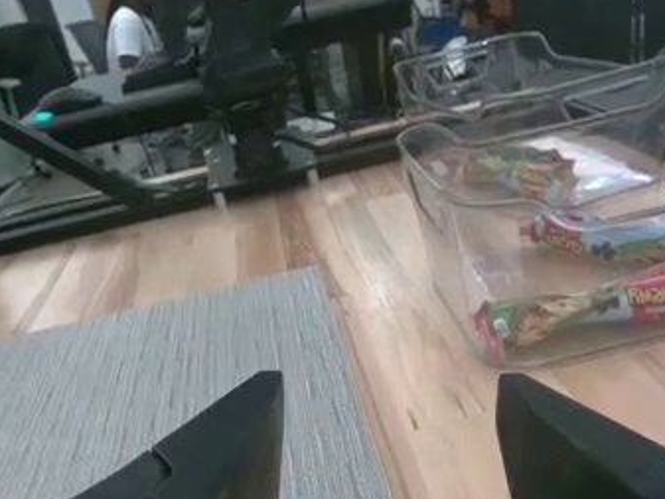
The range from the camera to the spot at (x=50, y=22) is 439.1 cm.
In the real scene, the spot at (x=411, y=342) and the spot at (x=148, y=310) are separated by 23.7 cm, point to point.
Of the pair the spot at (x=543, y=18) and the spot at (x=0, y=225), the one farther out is the spot at (x=543, y=18).
